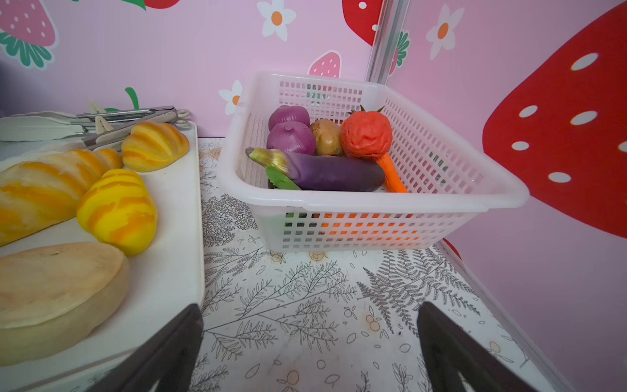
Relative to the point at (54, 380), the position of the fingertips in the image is higher.
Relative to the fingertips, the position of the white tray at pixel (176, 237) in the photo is higher.
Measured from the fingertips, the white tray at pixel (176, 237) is 188 mm away.
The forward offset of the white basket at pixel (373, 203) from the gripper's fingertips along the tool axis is 69 mm.
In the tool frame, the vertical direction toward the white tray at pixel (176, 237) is down.
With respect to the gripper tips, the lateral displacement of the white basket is 45 mm to the right.
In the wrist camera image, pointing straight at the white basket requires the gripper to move up.
